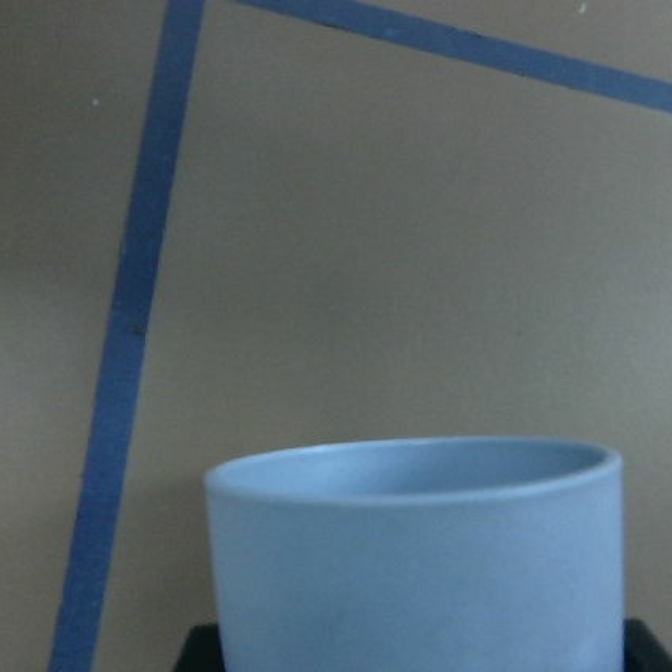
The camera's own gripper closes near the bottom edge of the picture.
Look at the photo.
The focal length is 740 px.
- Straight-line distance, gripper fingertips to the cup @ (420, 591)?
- About 0.049 metres
